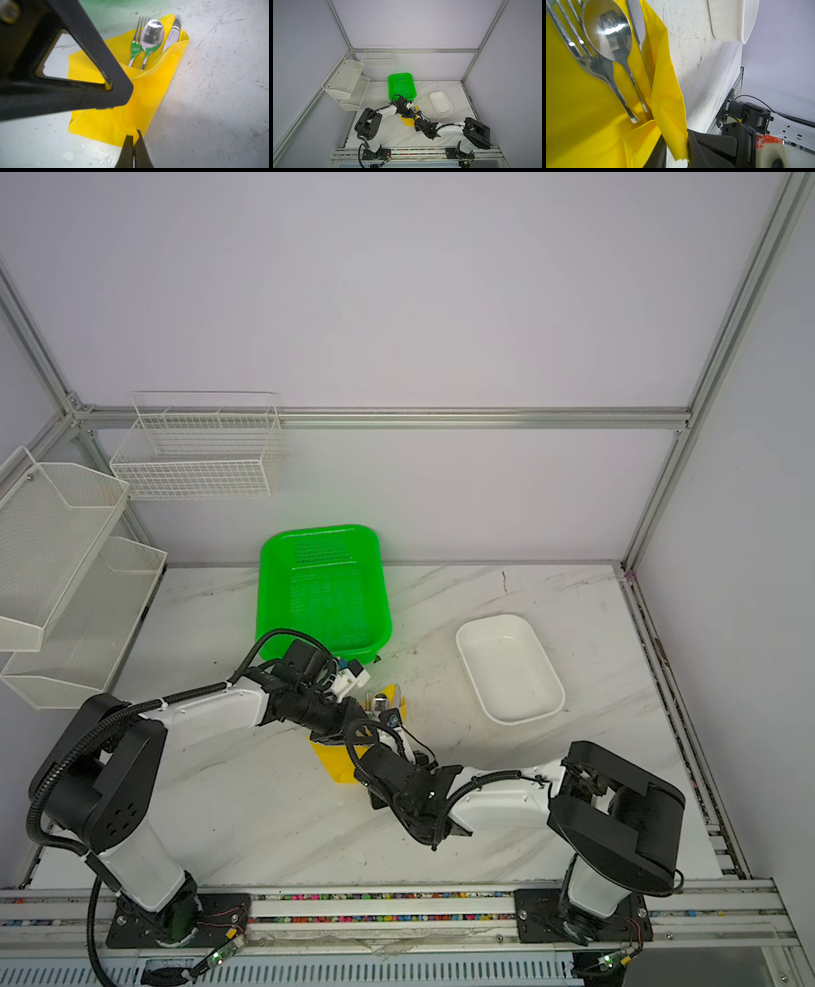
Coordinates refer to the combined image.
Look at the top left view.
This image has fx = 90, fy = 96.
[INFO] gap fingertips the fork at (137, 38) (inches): 5.3
